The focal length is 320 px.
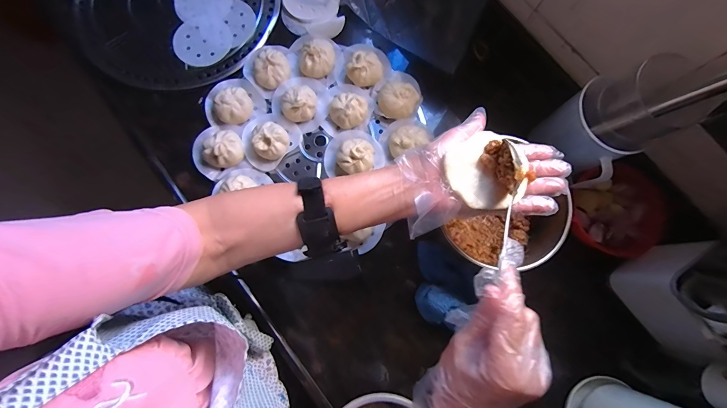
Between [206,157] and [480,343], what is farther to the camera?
[206,157]

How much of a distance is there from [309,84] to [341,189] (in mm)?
302

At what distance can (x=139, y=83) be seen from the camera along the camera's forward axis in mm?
532

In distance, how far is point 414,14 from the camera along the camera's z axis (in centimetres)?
58.2

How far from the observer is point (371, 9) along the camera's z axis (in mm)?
580

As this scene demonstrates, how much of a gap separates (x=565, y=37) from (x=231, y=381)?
61.3 cm

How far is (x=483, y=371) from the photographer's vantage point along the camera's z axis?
0.23 meters

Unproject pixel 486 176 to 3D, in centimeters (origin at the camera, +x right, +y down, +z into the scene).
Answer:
(12.5, -2.9, 32.6)

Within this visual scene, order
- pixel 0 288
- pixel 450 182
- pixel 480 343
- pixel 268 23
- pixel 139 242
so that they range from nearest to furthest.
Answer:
pixel 0 288 < pixel 139 242 < pixel 480 343 < pixel 450 182 < pixel 268 23

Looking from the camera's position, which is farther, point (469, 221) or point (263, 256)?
point (469, 221)

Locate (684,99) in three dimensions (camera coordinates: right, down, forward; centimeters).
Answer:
(36.0, -11.8, 35.9)

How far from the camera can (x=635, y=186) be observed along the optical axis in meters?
0.50

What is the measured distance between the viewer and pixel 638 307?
44.1 centimetres

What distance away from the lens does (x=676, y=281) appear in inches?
15.36

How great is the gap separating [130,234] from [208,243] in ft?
0.22

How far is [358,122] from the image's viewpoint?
1.700 feet

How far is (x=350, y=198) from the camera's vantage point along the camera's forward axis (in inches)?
12.27

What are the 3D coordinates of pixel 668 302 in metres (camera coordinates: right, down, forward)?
(0.395, 0.128, 0.416)

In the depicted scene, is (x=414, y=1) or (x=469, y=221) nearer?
(x=469, y=221)

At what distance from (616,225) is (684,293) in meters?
0.15

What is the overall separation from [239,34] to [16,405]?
1.902 ft

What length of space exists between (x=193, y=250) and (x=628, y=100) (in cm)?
48.9

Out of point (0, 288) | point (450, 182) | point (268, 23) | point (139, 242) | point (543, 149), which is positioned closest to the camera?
point (0, 288)
